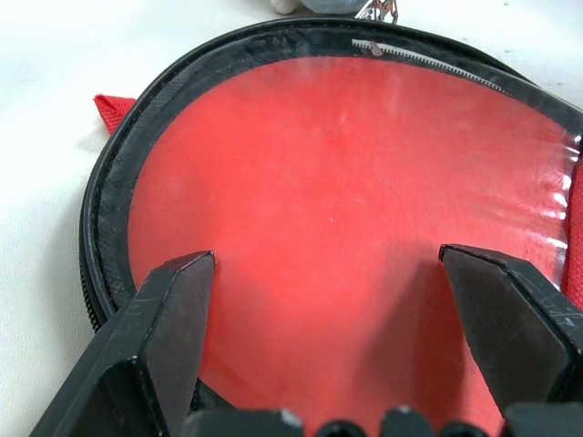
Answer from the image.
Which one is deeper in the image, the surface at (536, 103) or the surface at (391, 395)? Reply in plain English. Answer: My answer is the surface at (536, 103).
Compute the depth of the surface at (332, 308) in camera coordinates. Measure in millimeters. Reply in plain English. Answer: 102 millimetres, roughly.
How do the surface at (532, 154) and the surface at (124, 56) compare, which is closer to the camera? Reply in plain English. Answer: The surface at (532, 154), it seems.
